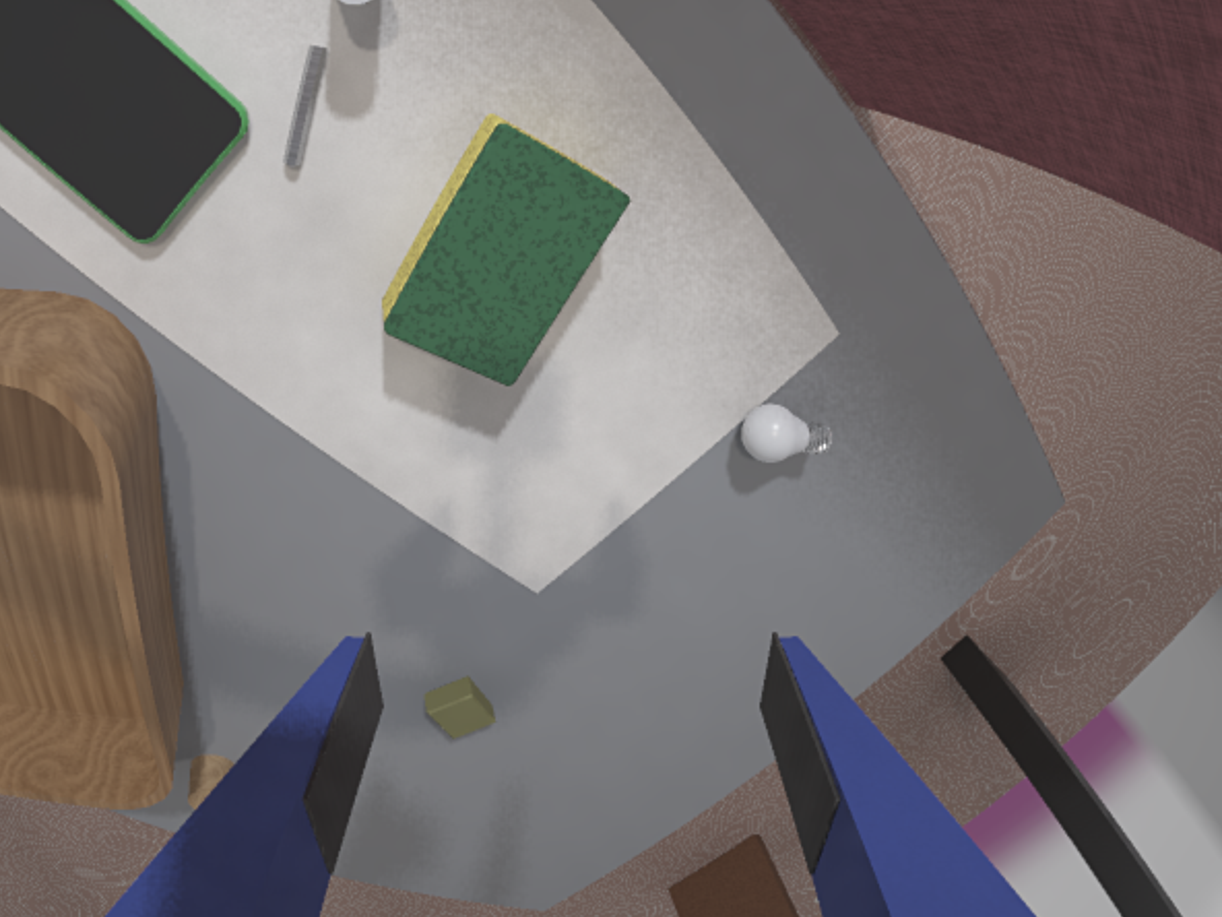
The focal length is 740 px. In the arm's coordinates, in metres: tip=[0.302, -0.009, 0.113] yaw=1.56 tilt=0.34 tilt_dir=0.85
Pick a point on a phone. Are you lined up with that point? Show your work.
Phone: pixel (81, 81)
Spot straight below the gripper: (450, 300)
Error right in the picture ≈ -0.133 m
Error up in the picture ≈ 0.103 m
Picture right, in the arm's axes = (cos(yaw), sin(yaw)) = (cos(1.56), sin(1.56)) = (0.011, 1.000)
Picture up, in the arm's axes = (-sin(yaw), cos(yaw)) = (-1.000, 0.011)
Move = error right × picture right + error up × picture up = -0.133 × (0.011, 1.000) + 0.103 × (-1.000, 0.011) = (-0.104, -0.132) m
New position = tip + move = (0.302, -0.009) + (-0.104, -0.132) = (0.198, -0.141) m
Distance to move = √((-0.104)² + (-0.132)²) = 0.168 m
Lined up (within 0.02 m)? 0.168 ≥ 0.02, so no
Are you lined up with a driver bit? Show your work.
Driver bit: pixel (304, 106)
Spot straight below the gripper: (450, 300)
Error right in the picture ≈ -0.048 m
Error up in the picture ≈ 0.076 m
Picture right, in the arm's axes = (cos(yaw), sin(yaw)) = (cos(1.56), sin(1.56)) = (0.011, 1.000)
Picture up, in the arm's axes = (-sin(yaw), cos(yaw)) = (-1.000, 0.011)
Move = error right × picture right + error up × picture up = -0.048 × (0.011, 1.000) + 0.076 × (-1.000, 0.011) = (-0.077, -0.047) m
New position = tip + move = (0.302, -0.009) + (-0.077, -0.047) = (0.225, -0.056) m
Distance to move = √((-0.077)² + (-0.047)²) = 0.090 m
Lined up (within 0.02 m)? 0.090 ≥ 0.02, so no
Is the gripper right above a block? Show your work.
Block: pixel (459, 707)
Spot straight below the gripper: (450, 300)
Error right in the picture ≈ -0.018 m
Error up in the picture ≈ -0.264 m
Picture right, in the arm's axes = (cos(yaw), sin(yaw)) = (cos(1.56), sin(1.56)) = (0.011, 1.000)
Picture up, in the arm's axes = (-sin(yaw), cos(yaw)) = (-1.000, 0.011)
Move = error right × picture right + error up × picture up = -0.018 × (0.011, 1.000) + (-0.264) × (-1.000, 0.011) = (0.264, -0.021) m
New position = tip + move = (0.302, -0.009) + (0.264, -0.021) = (0.566, -0.030) m
Distance to move = √(0.264² + (-0.021)²) = 0.265 m
Lined up (within 0.02 m)? 0.265 ≥ 0.02, so no
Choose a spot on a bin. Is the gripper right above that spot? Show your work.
Bin: pixel (15, 558)
Spot straight below the gripper: (450, 300)
Error right in the picture ≈ -0.246 m
Error up in the picture ≈ -0.116 m
Picture right, in the arm's axes = (cos(yaw), sin(yaw)) = (cos(1.56), sin(1.56)) = (0.011, 1.000)
Picture up, in the arm's axes = (-sin(yaw), cos(yaw)) = (-1.000, 0.011)
Move = error right × picture right + error up × picture up = -0.246 × (0.011, 1.000) + (-0.116) × (-1.000, 0.011) = (0.113, -0.247) m
New position = tip + move = (0.302, -0.009) + (0.113, -0.247) = (0.415, -0.256) m
Distance to move = √(0.113² + (-0.247)²) = 0.272 m
Lined up (within 0.02 m)? 0.272 ≥ 0.02, so no
